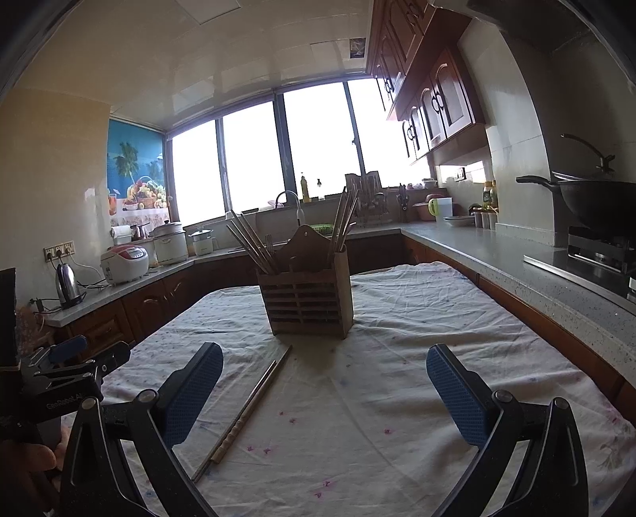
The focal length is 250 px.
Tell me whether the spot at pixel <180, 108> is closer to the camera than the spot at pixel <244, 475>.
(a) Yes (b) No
b
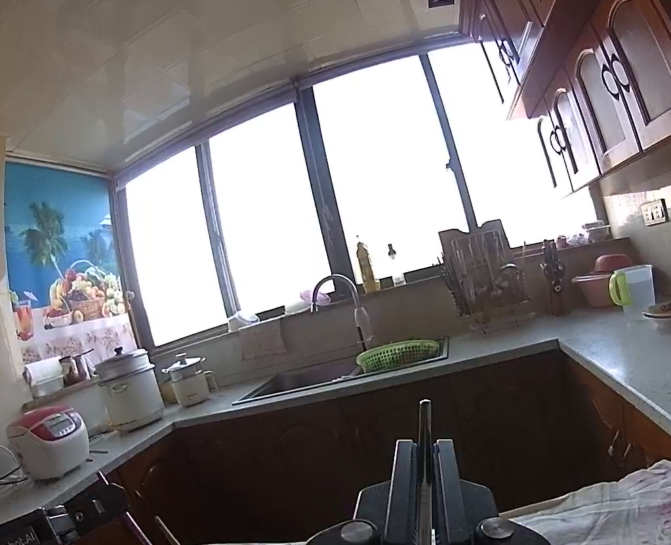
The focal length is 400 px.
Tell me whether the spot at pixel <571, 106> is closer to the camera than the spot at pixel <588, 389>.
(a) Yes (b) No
b
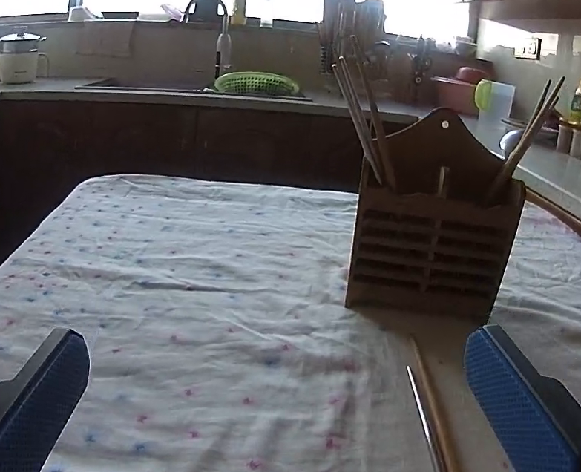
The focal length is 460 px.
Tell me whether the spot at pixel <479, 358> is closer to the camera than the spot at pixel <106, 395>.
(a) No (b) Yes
b
